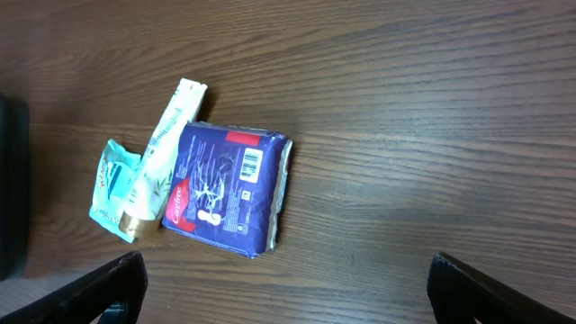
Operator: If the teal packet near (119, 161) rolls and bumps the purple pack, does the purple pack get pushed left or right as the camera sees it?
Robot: right
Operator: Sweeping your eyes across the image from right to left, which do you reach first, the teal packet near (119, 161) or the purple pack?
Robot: the purple pack
